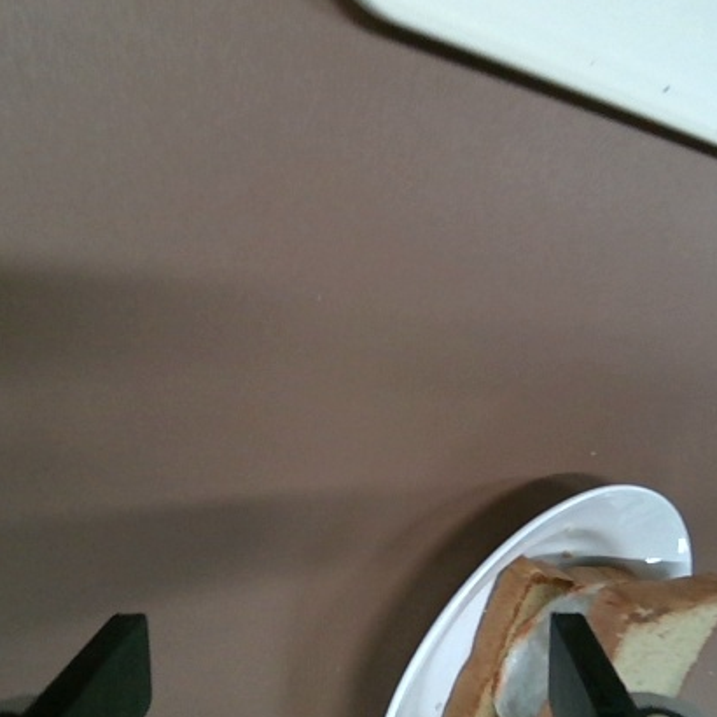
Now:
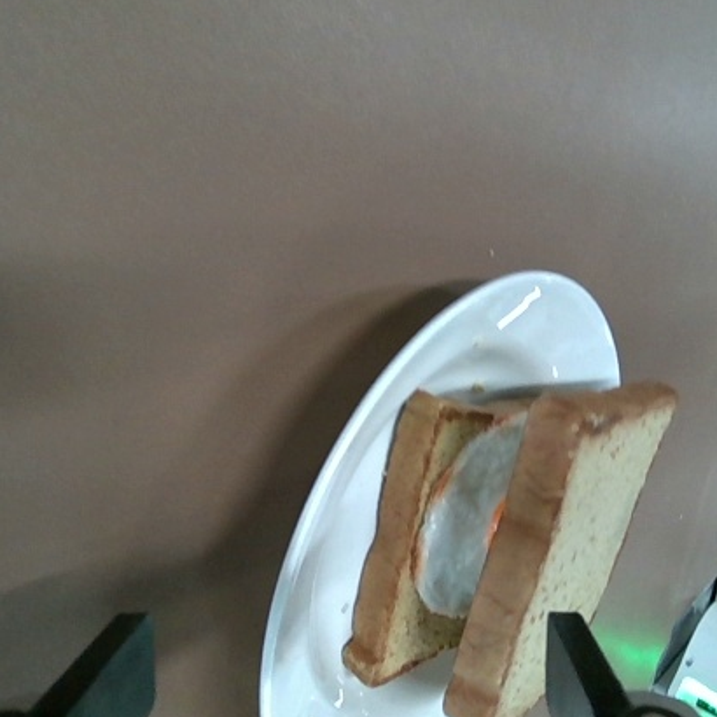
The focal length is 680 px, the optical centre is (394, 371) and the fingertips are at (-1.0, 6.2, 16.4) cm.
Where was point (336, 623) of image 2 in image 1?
out of view
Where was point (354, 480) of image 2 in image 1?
[461, 614]
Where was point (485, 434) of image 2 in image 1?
[564, 597]
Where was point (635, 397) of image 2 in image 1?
[690, 592]
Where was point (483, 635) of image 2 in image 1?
out of view
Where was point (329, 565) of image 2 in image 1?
[433, 672]
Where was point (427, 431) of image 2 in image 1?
[520, 588]
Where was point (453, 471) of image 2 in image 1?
[535, 621]
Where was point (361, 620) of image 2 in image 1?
out of view
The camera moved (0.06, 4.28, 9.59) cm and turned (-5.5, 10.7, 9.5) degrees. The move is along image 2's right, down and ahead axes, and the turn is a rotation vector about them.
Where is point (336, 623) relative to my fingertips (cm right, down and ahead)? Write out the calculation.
In image 1: out of view, so can't triangulate
Depth by eye ≈ 22.6 cm
Right of the camera = (x - centre x) · depth / focal length = (336 - 394) · 22.6 / 680 = -1.9 cm
Down from the camera = (y - centre y) · depth / focal length = (623 - 371) · 22.6 / 680 = 8.4 cm
Offset = (right, down, depth) - fingertips = (-1.9, 8.4, 22.6) - (-1.0, 6.2, 16.4) = (-0.9, 2.2, 6.2) cm
Between the fingers? no
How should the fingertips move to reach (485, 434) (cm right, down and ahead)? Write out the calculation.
In image 1: (564, 597)
Lens distortion: small
With the camera's turn undone = (564, 597) rotated by (5.5, -10.7, -9.5) degrees = (459, 502)
Shift in y = 502 - 434 = 68 px
Pixels from centre = 502 - 371 = 131 px
Depth = (focal length · move down - pixels from centre · move ahead) / shift = (680 · 4.28 - 131 · 9.59) / 68 = (2910.4 - 1256.29) / 68 = 1654.11 / 68 = 24.3 cm
Right of the camera = (x - centre x) · depth / focal length = (485 - 394) · 24.3 / 680 = 3.3 cm
Down from the camera = (y - centre y) · depth / focal length = (434 - 371) · 24.3 / 680 = 2.3 cm
Offset = (right, down, depth) - fingertips = (3.3, 2.3, 24.3) - (-1.0, 6.2, 16.4) = (4.3, -3.9, 7.9) cm
Between the fingers? no
